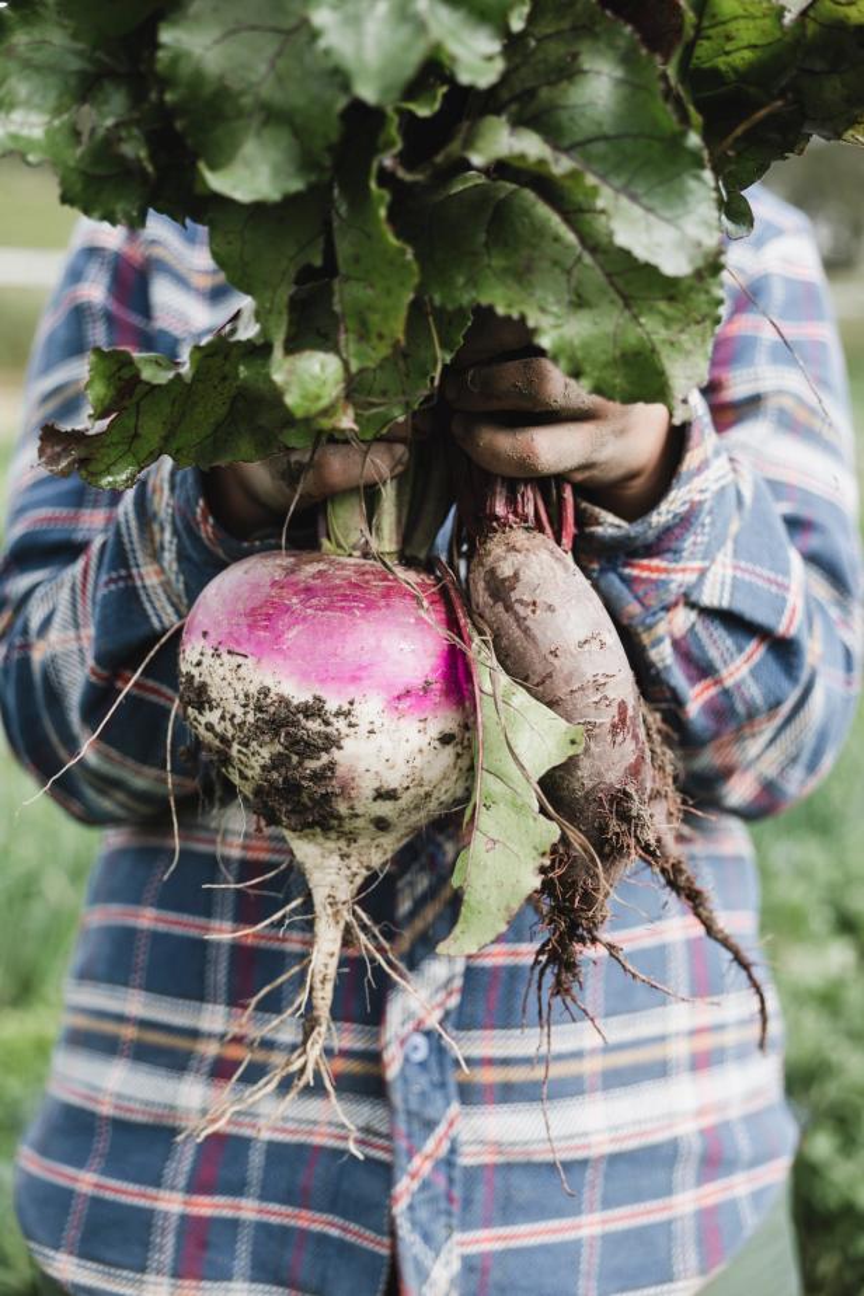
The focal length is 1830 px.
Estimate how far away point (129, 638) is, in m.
0.894
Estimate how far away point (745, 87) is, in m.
0.736
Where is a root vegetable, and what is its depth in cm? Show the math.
Pixel: (328, 735)
Opposite edges: (320, 554), (328, 1089)
Apparent size = sqrt((328 - 320)^2 + (1089 - 554)^2) = 535 px
Physical size ≈ 22.6 cm
Depth = focal length * physical size / apparent size = 1830 * 22.6 / 535 = 77.3 cm
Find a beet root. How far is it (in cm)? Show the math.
Pixel: (608, 767)
Opposite edges: (528, 532), (763, 1041)
Apparent size = sqrt((763 - 528)^2 + (1041 - 532)^2) = 561 px
Physical size ≈ 24.2 cm
Depth = focal length * physical size / apparent size = 1830 * 24.2 / 561 = 78.9 cm
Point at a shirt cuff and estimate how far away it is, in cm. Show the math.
Pixel: (662, 533)
Opposite edges: (609, 609), (724, 449)
Apparent size = sqrt((724 - 609)^2 + (609 - 449)^2) = 197 px
Physical size ≈ 9.2 cm
Depth = focal length * physical size / apparent size = 1830 * 9.2 / 197 = 85.5 cm
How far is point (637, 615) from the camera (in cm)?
86.0
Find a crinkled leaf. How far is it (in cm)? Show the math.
Pixel: (568, 286)
Opposite edges: (420, 205), (706, 365)
Apparent size = sqrt((706 - 420)^2 + (365 - 205)^2) = 328 px
Physical size ≈ 12.6 cm
Depth = focal length * physical size / apparent size = 1830 * 12.6 / 328 = 70.3 cm
